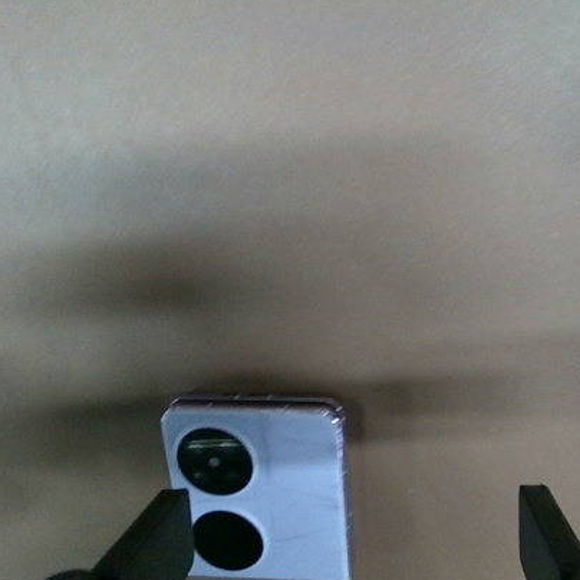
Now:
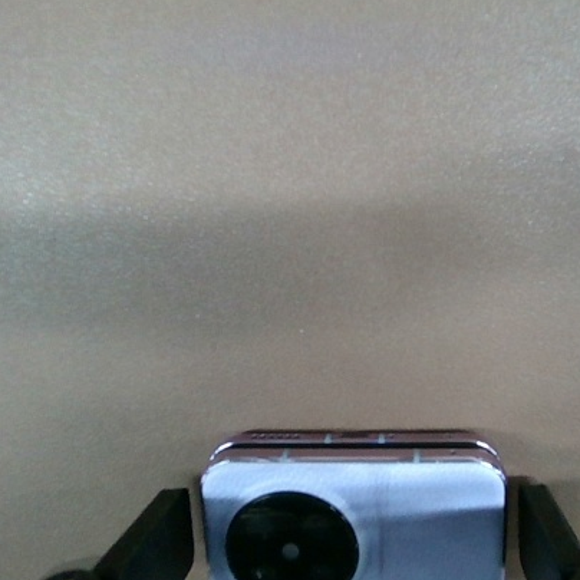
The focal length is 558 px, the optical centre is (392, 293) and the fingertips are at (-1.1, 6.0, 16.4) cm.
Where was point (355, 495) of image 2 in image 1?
[250, 432]
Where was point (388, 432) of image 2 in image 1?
[276, 393]
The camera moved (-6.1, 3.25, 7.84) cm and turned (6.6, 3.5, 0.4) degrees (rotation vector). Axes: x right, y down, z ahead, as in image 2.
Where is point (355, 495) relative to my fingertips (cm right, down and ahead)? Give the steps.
In image 1: (250, 432)
Lens distortion: small
With the camera's turn undone = (250, 432) rotated by (-6.6, -3.5, -0.4) degrees = (208, 507)
Disparity in x = 208 - 355 = -147 px
Pixels from centre = 208 - 392 = -184 px
Depth = (focal length × move right - pixels from centre × move ahead) / disparity = (558 × (-6.1) - (-184) × 7.84) / (-147) = (-3403.8 - (-1442.56)) / (-147) = -1961.24 / (-147) = 13.3 cm
Right of the camera = (x - centre x) × depth / focal length = (355 - 392) × 13.3 / 558 = -0.9 cm
Down from the camera = (y - centre y) × depth / focal length = (495 - 293) × 13.3 / 558 = 4.8 cm
Offset = (right, down, depth) - fingertips = (-0.9, 4.8, 13.3) - (-1.1, 6.0, 16.4) = (0.2, -1.2, -3.1) cm
If I closed now, would that point be between the fingertips? maybe
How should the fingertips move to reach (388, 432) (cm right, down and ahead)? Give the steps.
In image 1: (276, 393)
Lens distortion: small
With the camera's turn undone = (276, 393) rotated by (-6.6, -3.5, -0.4) degrees = (237, 464)
Disparity in x = 237 - 388 = -151 px
Pixels from centre = 237 - 392 = -155 px
Depth = (focal length × move right - pixels from centre × move ahead) / disparity = (558 × (-6.1) - (-155) × 7.84) / (-151) = (-3403.8 - (-1215.2)) / (-151) = -2188.6 / (-151) = 14.5 cm
Right of the camera = (x - centre x) × depth / focal length = (388 - 392) × 14.5 / 558 = -0.1 cm
Down from the camera = (y - centre y) × depth / focal length = (432 - 293) × 14.5 / 558 = 3.6 cm
Offset = (right, down, depth) - fingertips = (-0.1, 3.6, 14.5) - (-1.1, 6.0, 16.4) = (1.0, -2.4, -1.9) cm
If I closed now, would that point be between the fingertips? no
